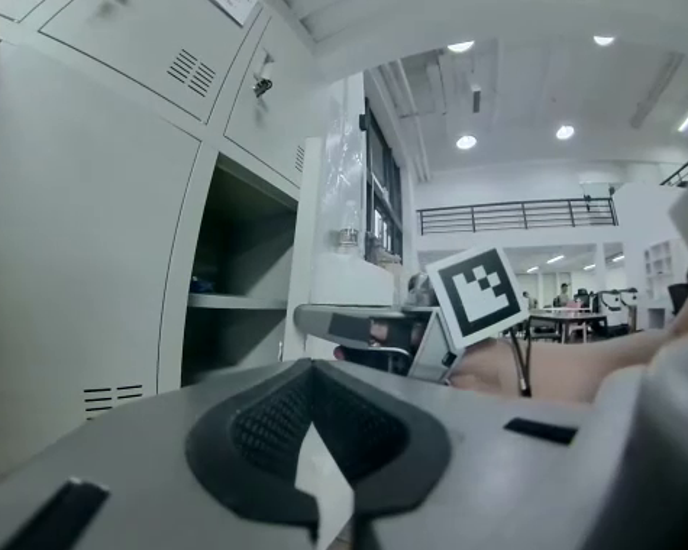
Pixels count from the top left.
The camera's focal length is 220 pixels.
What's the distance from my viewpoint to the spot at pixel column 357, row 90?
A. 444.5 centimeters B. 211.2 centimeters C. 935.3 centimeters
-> B
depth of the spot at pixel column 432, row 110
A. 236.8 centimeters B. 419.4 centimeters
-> B
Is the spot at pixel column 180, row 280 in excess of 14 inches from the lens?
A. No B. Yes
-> A
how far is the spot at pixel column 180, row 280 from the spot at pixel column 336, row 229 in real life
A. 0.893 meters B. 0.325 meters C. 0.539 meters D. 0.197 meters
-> C
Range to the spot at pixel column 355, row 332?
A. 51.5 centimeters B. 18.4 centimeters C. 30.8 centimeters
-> B
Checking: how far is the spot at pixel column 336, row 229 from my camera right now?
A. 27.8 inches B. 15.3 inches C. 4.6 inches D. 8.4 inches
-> A
